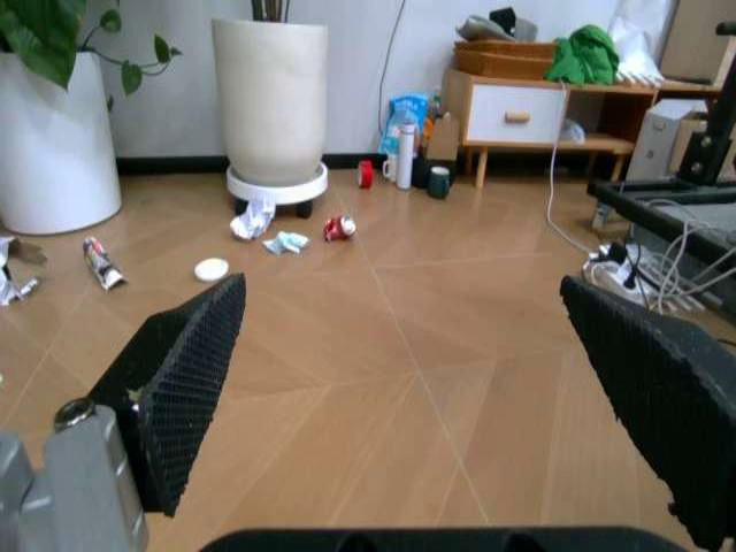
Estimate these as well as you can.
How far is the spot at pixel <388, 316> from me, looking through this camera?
Approximately 98 centimetres.
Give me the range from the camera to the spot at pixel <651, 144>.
Approximately 174 centimetres.
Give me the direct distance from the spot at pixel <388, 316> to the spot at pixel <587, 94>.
Approximately 177 centimetres.
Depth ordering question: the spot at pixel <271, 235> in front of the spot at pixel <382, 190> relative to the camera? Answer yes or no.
Yes.
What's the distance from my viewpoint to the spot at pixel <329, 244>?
Approximately 127 centimetres.
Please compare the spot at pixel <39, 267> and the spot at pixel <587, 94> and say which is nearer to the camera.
The spot at pixel <39, 267>.
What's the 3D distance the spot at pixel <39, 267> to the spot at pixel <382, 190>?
Approximately 123 centimetres.
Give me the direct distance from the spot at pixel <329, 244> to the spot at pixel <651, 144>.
Approximately 164 centimetres.
